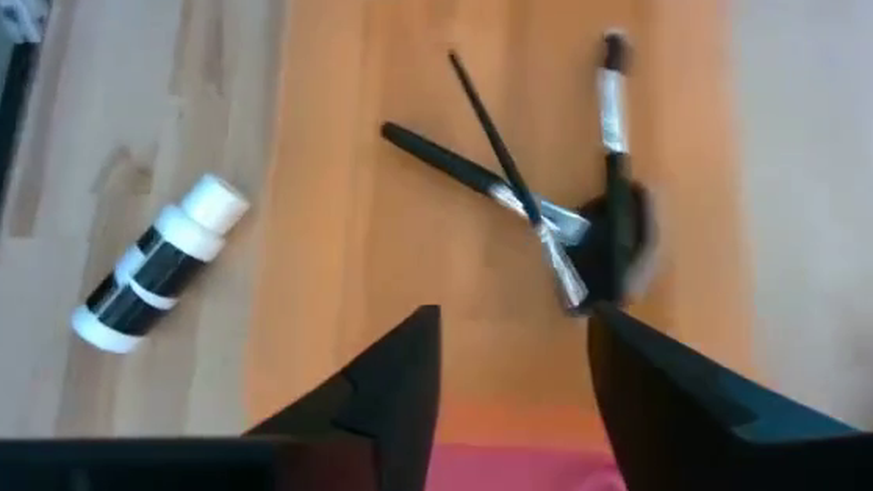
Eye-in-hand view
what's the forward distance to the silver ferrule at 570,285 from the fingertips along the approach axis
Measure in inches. 5.1 inches
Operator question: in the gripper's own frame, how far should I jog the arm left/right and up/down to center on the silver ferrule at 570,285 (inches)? 1.4 inches right, then 1.9 inches down
